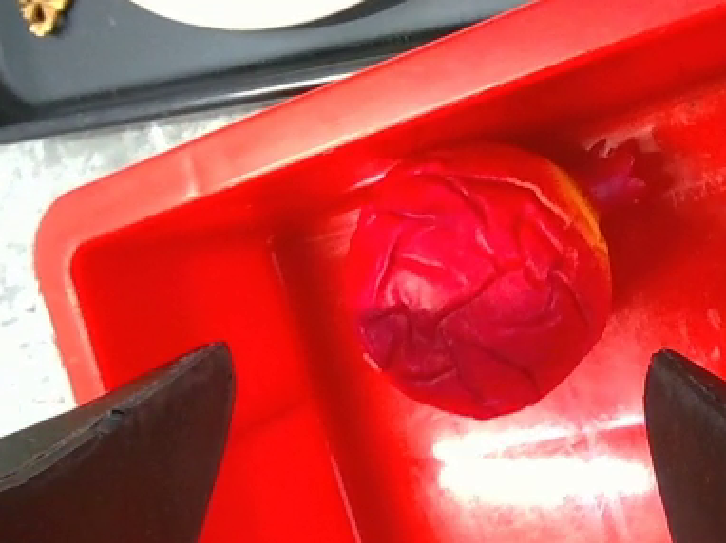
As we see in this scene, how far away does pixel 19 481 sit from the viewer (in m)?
0.09

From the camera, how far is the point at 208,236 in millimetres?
219

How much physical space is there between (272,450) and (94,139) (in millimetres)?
138

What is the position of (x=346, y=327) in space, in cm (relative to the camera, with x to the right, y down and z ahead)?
(-0.5, 1.8, 24.3)

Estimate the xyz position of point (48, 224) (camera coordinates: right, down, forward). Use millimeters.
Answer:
(-76, -11, 193)

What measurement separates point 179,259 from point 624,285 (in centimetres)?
12.4

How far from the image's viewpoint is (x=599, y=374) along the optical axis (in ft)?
0.67

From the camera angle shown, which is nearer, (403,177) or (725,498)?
(725,498)

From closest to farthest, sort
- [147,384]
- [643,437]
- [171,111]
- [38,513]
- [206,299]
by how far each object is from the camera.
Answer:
[38,513] → [147,384] → [643,437] → [206,299] → [171,111]

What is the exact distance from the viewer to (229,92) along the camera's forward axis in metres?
0.23

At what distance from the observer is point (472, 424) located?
22.7 centimetres

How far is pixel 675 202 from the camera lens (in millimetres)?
188

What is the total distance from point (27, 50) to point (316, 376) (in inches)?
6.55

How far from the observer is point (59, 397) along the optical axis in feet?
1.05

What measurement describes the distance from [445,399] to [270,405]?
0.08 metres

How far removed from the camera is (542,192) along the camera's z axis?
0.528ft

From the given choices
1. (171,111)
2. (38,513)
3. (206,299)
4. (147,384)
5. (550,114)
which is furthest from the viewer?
(171,111)

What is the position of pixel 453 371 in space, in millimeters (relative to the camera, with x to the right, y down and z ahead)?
(20, 22, 161)

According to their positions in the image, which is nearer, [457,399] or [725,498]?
[725,498]

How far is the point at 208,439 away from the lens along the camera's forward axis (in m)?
0.14

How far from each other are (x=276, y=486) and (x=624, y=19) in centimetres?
16.8

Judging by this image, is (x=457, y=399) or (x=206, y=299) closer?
(x=457, y=399)

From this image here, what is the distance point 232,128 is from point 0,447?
8.4 cm
